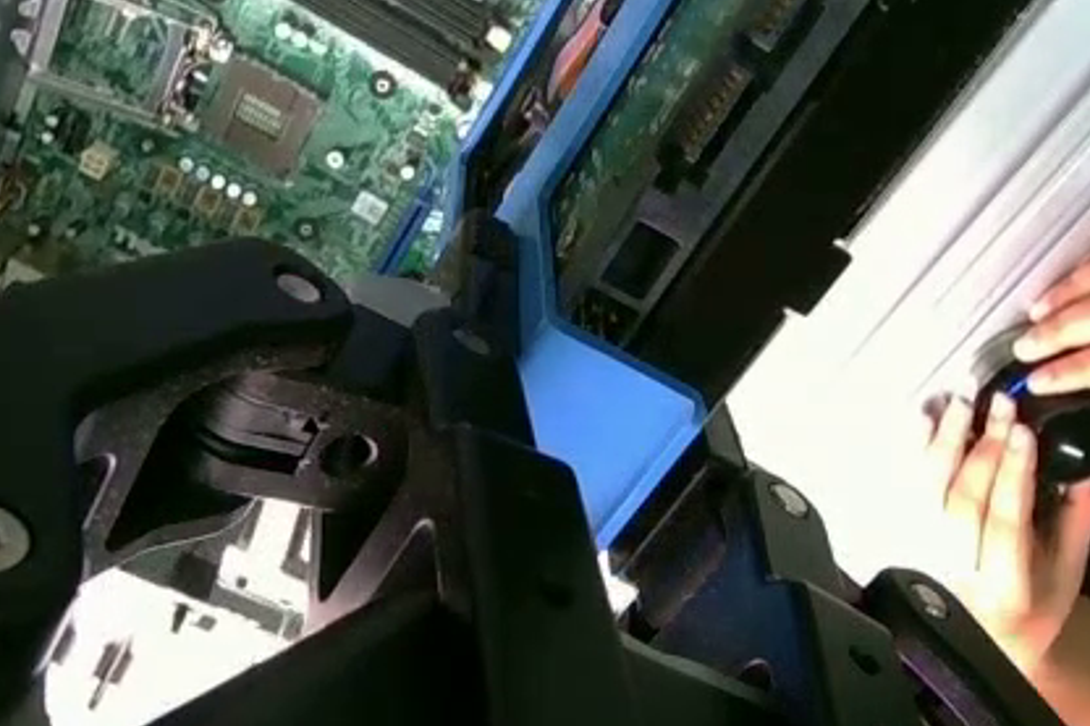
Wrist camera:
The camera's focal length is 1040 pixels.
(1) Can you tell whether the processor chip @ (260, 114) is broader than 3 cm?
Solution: Yes
